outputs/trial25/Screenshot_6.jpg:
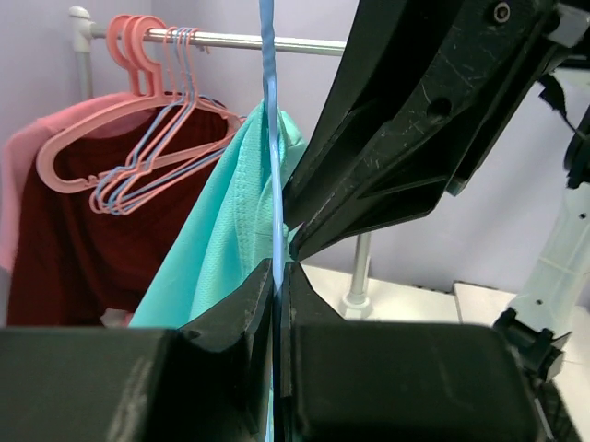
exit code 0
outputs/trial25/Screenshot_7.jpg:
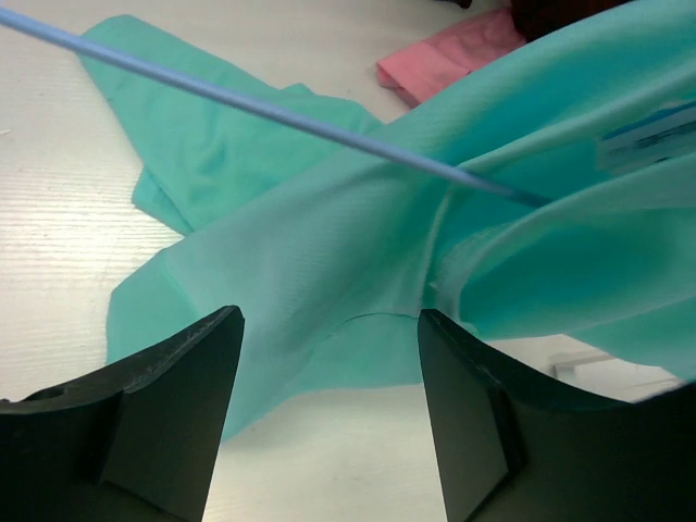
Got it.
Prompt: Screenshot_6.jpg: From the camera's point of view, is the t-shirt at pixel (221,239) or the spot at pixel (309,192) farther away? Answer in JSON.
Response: {"value": "t-shirt at pixel (221,239)"}

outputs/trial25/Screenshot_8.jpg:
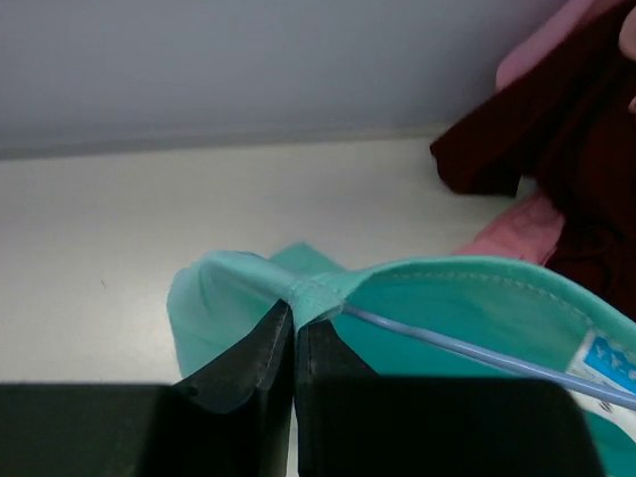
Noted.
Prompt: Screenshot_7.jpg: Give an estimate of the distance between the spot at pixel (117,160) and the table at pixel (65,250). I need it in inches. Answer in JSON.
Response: {"value_in": 3.1}

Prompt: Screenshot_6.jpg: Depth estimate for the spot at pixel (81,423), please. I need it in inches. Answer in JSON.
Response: {"value_in": 1.1}

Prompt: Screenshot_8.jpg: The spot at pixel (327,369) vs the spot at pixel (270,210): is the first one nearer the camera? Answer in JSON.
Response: {"value": true}

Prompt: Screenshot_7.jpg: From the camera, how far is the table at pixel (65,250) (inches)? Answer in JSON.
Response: {"value_in": 12.0}

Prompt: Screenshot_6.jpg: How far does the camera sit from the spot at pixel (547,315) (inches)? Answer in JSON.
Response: {"value_in": 17.9}

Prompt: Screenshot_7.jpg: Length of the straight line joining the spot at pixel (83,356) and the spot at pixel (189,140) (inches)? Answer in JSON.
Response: {"value_in": 6.9}

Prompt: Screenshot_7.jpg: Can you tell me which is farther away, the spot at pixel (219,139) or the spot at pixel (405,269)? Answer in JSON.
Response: {"value": "spot at pixel (219,139)"}

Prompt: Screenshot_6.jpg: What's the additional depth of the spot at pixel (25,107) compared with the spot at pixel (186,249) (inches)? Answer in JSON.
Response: {"value_in": 12.9}

